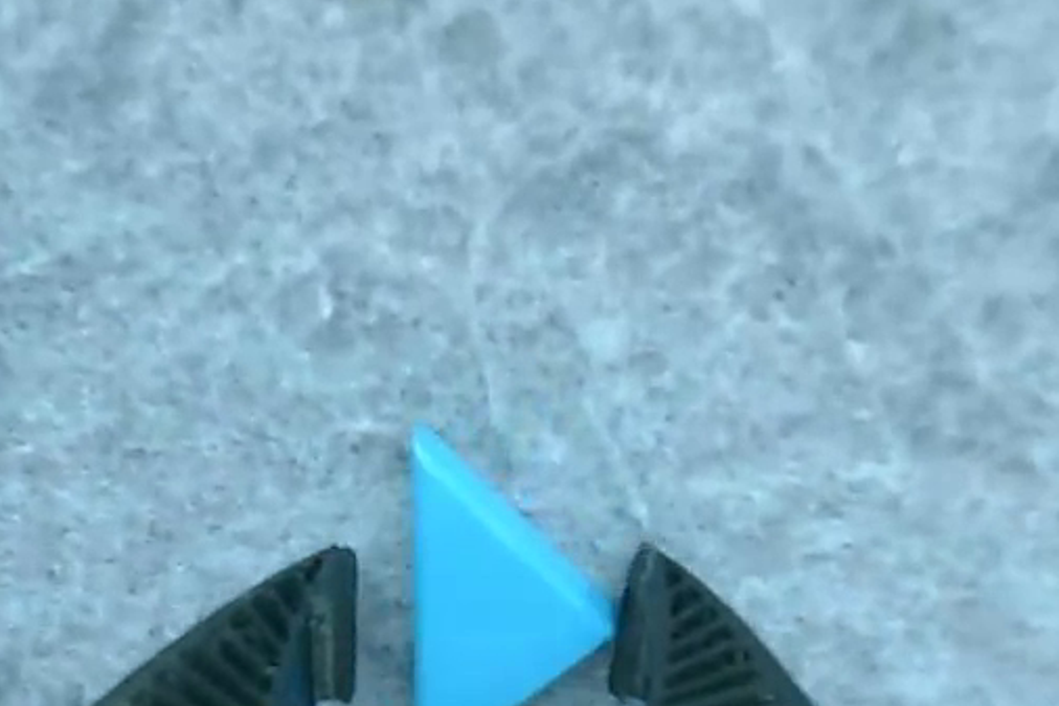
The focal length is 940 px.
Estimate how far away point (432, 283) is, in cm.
11.1
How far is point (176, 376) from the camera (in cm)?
12.0
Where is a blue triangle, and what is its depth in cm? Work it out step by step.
Pixel: (478, 610)
Opposite edges: (415, 600), (609, 597)
Size in pixels = √((609 − 415)² + (600 − 597)²) = 194 px
Real size ≈ 2.4 cm
Depth = focal length × real size ÷ size in pixels = 940 × 2.4 ÷ 194 = 11.6 cm
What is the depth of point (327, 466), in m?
0.121
